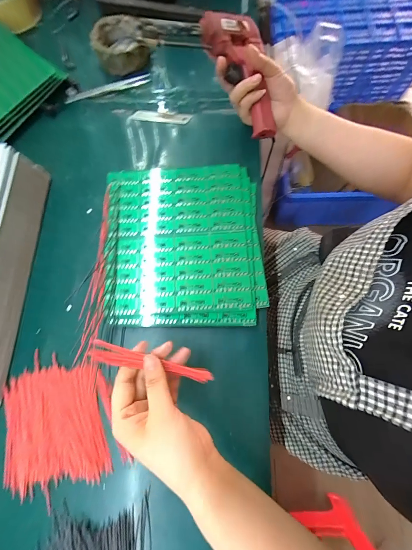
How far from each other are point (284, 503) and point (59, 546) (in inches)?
32.43

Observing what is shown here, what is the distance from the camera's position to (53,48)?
1.591 ft

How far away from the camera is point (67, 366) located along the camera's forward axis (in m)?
0.330

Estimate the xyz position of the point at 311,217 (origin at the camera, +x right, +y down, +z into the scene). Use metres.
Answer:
(0.426, -0.234, 1.048)

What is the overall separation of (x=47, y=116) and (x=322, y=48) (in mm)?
826

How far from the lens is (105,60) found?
16.97 inches

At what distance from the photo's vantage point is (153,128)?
430mm

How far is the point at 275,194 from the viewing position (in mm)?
974

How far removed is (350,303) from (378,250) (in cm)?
5.7

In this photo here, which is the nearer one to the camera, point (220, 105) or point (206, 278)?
point (206, 278)

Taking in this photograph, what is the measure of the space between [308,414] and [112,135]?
0.514 metres

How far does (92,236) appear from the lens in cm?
38.1

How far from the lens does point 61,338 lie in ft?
1.127

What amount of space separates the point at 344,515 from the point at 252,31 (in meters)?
1.130

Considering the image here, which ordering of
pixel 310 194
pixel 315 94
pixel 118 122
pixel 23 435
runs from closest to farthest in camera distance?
1. pixel 23 435
2. pixel 118 122
3. pixel 315 94
4. pixel 310 194

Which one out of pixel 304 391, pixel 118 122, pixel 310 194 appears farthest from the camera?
pixel 310 194

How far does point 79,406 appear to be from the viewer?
0.314m

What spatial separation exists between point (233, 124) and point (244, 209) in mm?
175

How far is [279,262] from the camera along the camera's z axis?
0.468m

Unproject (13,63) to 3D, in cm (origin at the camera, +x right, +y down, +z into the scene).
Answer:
(-30.9, -34.0, 42.4)

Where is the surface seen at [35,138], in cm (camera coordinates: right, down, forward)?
(-27.1, -21.6, 41.8)

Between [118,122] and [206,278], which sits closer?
[206,278]

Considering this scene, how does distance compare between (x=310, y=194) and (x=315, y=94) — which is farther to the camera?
(x=310, y=194)
